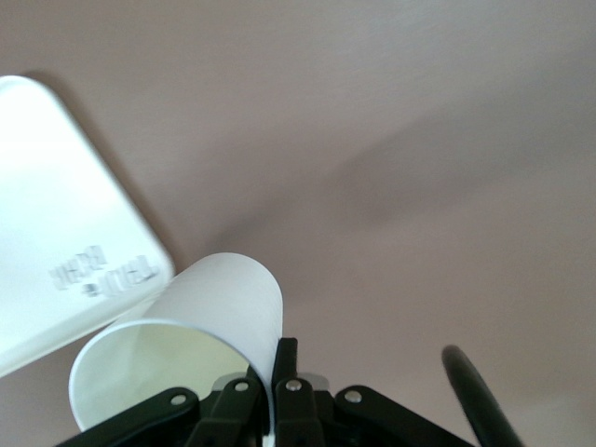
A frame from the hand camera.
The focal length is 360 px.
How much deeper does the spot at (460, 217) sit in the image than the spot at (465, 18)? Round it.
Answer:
About 5 centimetres
